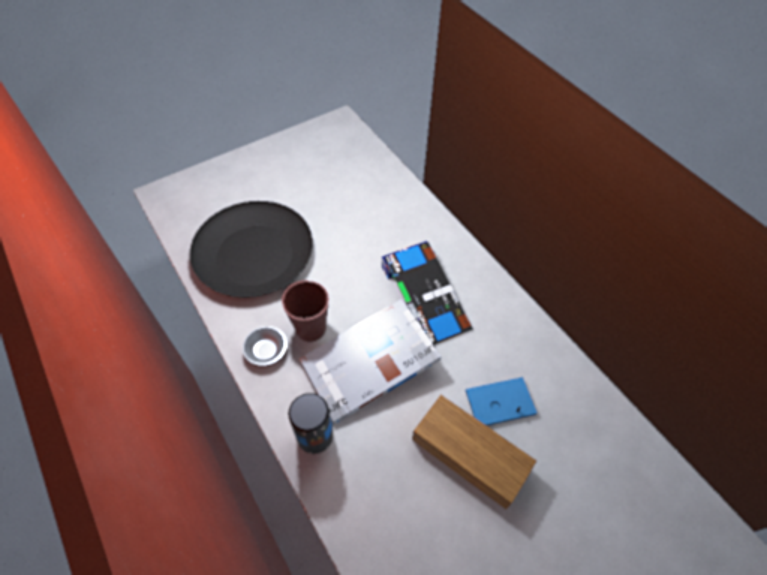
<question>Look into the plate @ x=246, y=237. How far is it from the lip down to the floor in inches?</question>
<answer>1.3</answer>
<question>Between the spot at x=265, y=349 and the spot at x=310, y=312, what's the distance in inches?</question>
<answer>4.5</answer>
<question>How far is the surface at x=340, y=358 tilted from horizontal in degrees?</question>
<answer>10</answer>
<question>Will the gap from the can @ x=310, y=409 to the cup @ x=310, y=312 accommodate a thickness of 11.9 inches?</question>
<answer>no</answer>
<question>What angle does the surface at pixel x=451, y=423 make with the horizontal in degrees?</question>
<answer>0</answer>
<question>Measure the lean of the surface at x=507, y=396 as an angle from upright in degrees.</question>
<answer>89</answer>
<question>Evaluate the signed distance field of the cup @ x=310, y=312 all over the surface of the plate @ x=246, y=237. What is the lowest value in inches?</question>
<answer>2.5</answer>
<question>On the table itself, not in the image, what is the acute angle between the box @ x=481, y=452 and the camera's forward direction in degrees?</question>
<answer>54</answer>
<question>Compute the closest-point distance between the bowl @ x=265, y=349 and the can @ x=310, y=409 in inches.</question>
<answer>5.0</answer>
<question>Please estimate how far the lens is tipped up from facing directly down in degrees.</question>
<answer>34</answer>
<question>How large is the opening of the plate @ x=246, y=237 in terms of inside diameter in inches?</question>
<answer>10.2</answer>
